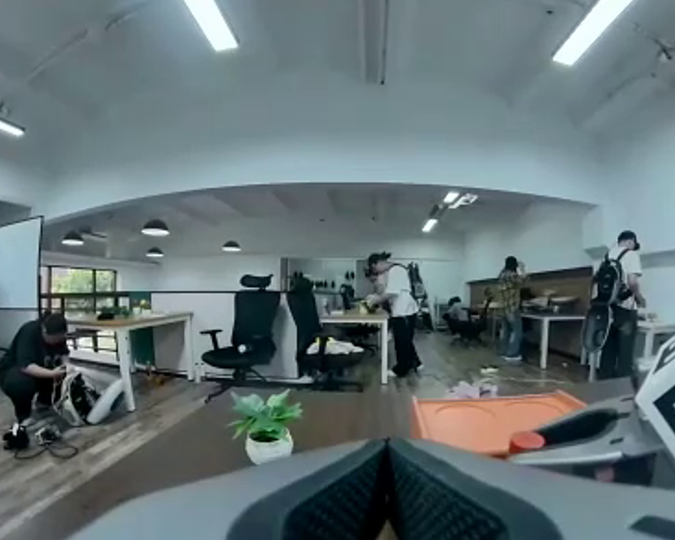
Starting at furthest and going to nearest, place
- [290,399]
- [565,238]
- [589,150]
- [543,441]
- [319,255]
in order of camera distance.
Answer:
[319,255] > [565,238] > [589,150] > [290,399] > [543,441]

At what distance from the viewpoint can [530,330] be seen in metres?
4.273

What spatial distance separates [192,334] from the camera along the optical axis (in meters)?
2.917

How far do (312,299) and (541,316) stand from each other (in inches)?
118.21

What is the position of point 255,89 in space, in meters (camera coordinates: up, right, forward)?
(2.148, -1.016, 3.071)

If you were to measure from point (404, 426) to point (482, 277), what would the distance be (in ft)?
17.242

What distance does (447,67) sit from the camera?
8.521 feet

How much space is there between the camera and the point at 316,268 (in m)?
5.471

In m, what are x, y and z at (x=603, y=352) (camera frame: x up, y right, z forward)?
(-0.712, 2.430, 1.775)

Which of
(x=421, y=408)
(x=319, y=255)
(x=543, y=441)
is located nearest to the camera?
(x=543, y=441)

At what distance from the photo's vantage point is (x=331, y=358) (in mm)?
2276

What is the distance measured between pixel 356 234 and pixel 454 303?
2378 millimetres

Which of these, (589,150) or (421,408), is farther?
(589,150)

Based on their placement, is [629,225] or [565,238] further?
[565,238]

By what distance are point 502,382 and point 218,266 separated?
493.9cm

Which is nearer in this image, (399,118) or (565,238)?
(399,118)

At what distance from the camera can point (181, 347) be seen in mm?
2881

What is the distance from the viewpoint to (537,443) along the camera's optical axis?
0.160m

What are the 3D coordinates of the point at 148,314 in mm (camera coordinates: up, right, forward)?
(-384, -1855, 2501)

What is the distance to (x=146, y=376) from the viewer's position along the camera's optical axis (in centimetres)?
285.1

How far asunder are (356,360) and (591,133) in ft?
13.050

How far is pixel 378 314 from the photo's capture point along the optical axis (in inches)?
123.26

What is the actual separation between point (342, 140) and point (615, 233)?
3293mm
